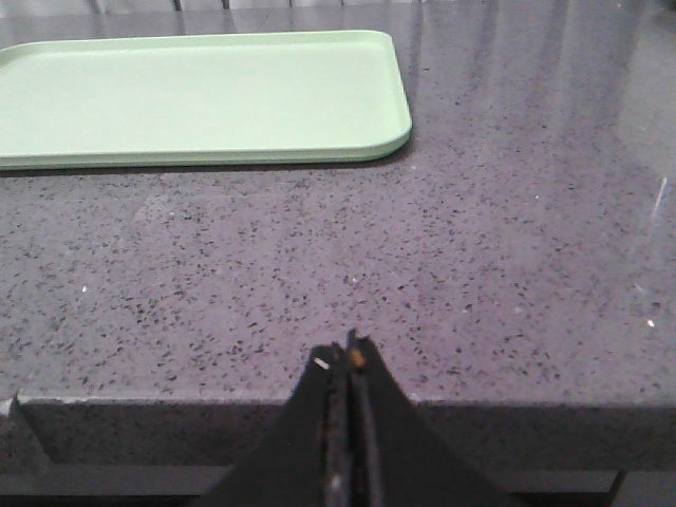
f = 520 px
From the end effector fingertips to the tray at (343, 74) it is 36.3 centimeters.
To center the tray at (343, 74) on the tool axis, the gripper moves 0.2 centimeters right and 4.9 centimeters up.
